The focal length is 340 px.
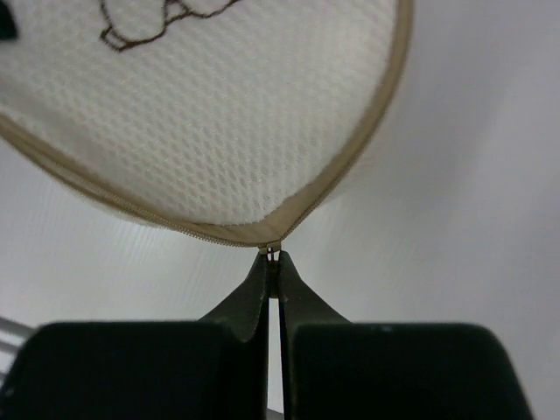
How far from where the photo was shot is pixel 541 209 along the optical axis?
0.884 feet

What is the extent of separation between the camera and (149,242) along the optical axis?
275 mm

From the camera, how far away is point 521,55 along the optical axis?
0.246 meters

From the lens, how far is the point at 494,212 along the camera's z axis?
27.0cm

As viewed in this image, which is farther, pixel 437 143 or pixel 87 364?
pixel 437 143

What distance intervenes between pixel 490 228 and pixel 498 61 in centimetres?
12.6

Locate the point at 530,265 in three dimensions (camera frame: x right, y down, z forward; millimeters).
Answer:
(208, 45, 279)

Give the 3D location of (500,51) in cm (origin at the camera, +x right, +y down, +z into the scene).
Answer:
(16.1, -11.6, 24.6)

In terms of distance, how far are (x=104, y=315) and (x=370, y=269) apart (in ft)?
0.744

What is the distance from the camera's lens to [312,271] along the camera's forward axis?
28.0 centimetres

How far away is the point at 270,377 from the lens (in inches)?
2.66

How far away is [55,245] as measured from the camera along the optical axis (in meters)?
0.276

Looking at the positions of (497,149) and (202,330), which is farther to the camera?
(497,149)

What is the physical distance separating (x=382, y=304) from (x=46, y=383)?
11.19 inches

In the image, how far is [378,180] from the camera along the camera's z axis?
265mm

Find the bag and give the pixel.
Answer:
[219, 113]

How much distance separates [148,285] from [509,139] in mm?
308

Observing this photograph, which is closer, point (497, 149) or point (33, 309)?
point (497, 149)
